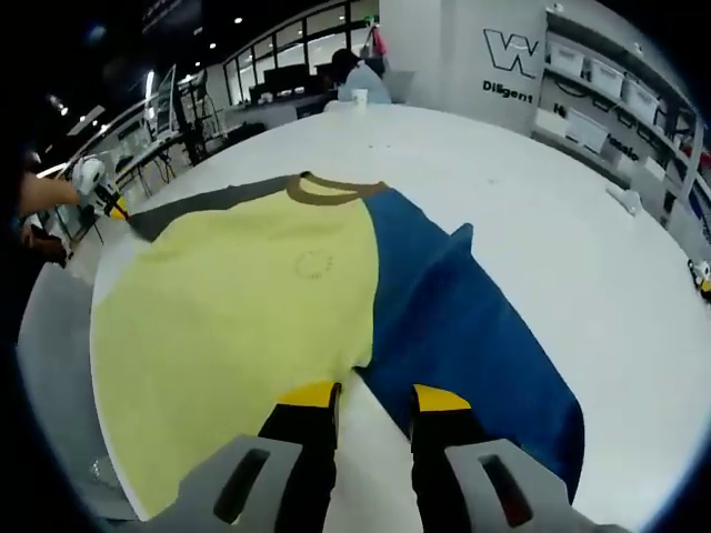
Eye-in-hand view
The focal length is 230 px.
[request] Judging from the image, how far is the spot at pixel x=441, y=141 from the spot at pixel x=492, y=298 in centimeters? No need to be exact.
[reply] 41 centimetres or so.
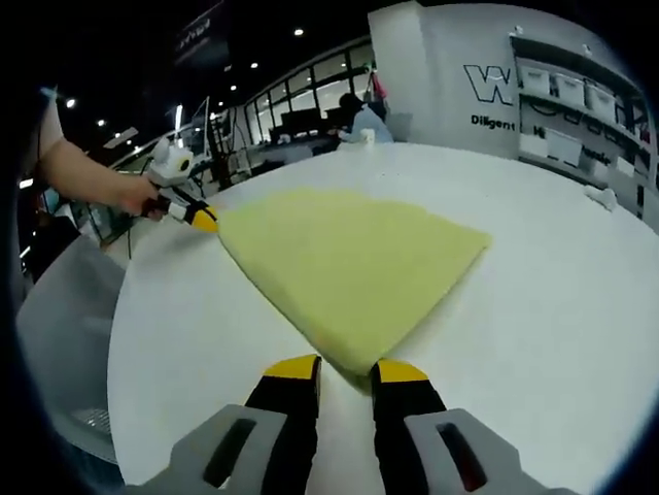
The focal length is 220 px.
[request] Judging from the image, how far is the spot at pixel x=486, y=279 from the spot at pixel x=315, y=341 in centimeters? No need to be exact.
[reply] 15 centimetres or so.
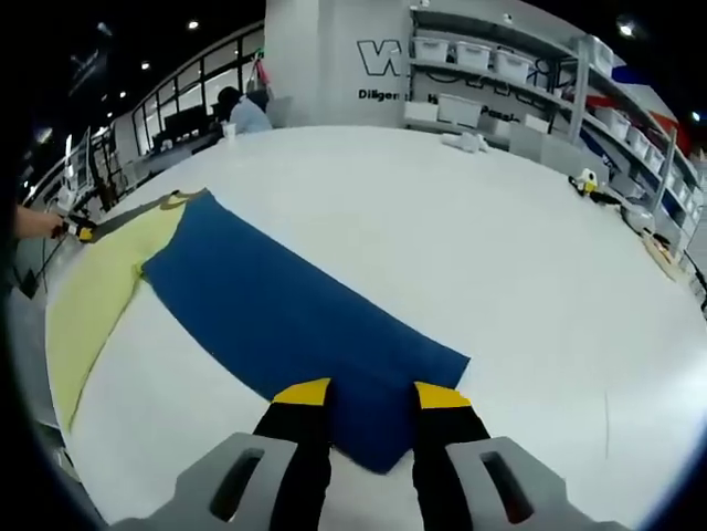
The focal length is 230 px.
[request] Judging from the image, how far is the spot at pixel x=255, y=402 from the spot at pixel x=513, y=197 in centimeters? No need to be exact.
[reply] 45 centimetres or so.
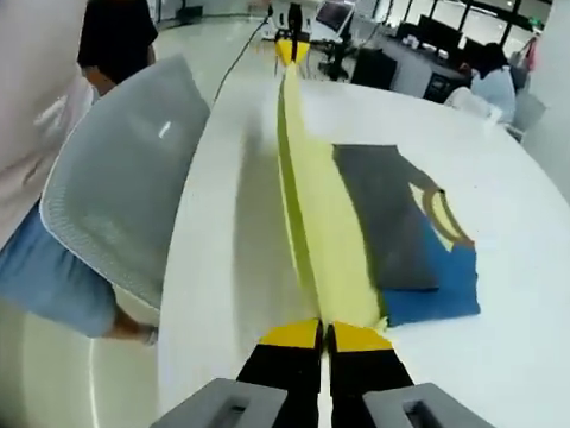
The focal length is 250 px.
[request] Judging from the image, how far is the spot at pixel x=361, y=139 from the spot at pixel x=177, y=274 in centimeters? No need to be exact.
[reply] 42 centimetres or so.
